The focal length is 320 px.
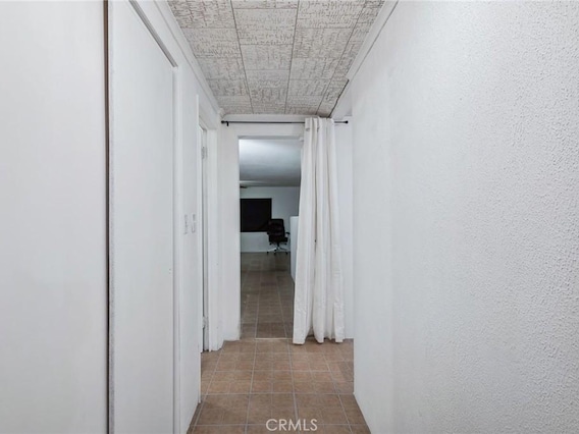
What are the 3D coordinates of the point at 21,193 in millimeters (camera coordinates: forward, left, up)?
(674, 583, 52)

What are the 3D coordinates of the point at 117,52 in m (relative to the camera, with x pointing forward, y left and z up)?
(1.04, 0.57, 0.55)

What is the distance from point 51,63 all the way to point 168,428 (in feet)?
5.47

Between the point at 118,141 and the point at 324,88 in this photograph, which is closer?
the point at 118,141

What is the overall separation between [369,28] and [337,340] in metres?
2.77

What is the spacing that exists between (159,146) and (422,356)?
55.7 inches

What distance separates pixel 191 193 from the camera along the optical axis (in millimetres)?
1997

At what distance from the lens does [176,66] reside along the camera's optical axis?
172 cm

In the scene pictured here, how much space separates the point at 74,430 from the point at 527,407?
1123 mm

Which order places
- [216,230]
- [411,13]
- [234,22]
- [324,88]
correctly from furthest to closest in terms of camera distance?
[216,230], [324,88], [234,22], [411,13]

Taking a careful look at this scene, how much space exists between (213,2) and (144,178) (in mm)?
933

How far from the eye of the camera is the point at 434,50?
1102 mm

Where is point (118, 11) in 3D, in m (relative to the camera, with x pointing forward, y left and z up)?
(1.05, 0.58, 0.69)

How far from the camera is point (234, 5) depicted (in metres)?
1.55

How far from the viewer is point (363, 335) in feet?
6.75

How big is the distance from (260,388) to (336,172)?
2.19 m

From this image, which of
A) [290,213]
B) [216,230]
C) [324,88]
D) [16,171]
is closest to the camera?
[16,171]

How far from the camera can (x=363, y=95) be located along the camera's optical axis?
78.9 inches

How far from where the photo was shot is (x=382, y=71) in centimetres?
165

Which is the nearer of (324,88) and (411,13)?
(411,13)

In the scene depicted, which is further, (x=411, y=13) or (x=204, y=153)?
(x=204, y=153)

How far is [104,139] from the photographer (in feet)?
3.34

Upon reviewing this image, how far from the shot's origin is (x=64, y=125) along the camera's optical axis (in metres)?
0.81
